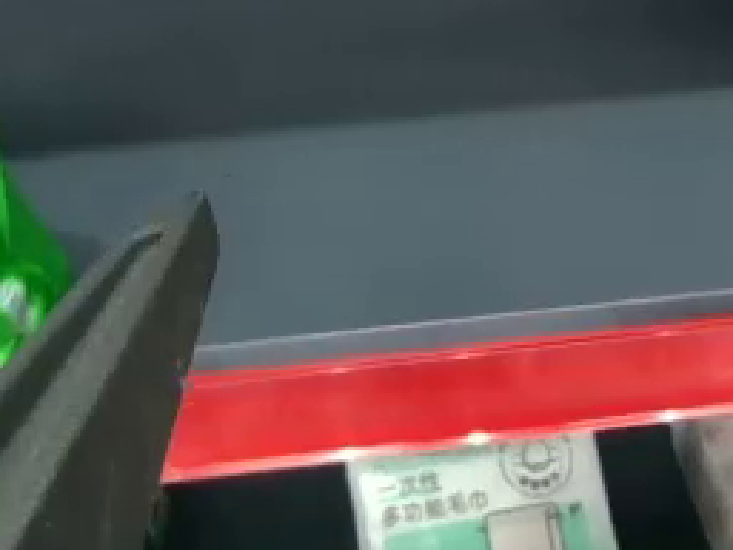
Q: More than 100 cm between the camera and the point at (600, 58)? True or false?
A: False
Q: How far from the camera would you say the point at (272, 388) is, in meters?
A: 0.353 m
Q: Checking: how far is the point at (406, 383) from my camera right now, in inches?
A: 13.7 in
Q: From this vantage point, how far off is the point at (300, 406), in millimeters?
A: 355 mm
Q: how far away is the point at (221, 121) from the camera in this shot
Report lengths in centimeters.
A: 47.4 cm
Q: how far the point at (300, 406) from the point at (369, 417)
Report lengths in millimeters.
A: 25 mm
